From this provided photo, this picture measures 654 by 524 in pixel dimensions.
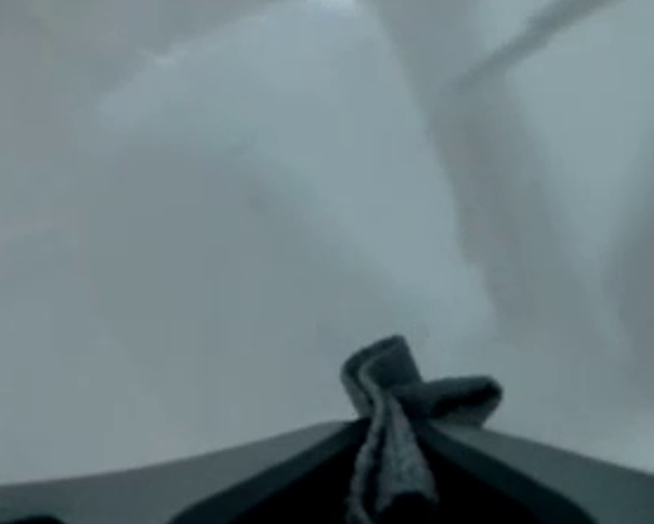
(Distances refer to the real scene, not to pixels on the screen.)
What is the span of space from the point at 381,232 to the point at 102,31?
15.5cm

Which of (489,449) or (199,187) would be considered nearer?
(489,449)

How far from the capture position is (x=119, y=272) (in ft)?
0.51

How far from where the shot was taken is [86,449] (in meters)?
0.18

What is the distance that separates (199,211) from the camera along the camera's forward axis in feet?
0.49

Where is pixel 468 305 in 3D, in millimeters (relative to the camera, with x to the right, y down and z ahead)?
(68, 22, 163)

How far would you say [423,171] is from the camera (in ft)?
0.49

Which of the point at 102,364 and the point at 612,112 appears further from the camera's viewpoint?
the point at 102,364

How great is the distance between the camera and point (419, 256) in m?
0.16

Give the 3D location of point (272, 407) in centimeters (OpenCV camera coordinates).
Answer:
(-2.8, 7.1, 17.2)

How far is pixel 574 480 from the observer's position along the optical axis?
0.187ft

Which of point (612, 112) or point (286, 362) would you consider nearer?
point (612, 112)

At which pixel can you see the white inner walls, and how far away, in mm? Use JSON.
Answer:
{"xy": [345, 67], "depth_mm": 138}

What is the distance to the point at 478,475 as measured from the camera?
6.9cm

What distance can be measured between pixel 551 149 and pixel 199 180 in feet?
0.50

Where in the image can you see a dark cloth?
(393, 501)

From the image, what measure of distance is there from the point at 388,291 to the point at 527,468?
0.334 feet

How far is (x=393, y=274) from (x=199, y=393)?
4.33 inches

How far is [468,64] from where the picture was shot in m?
0.13
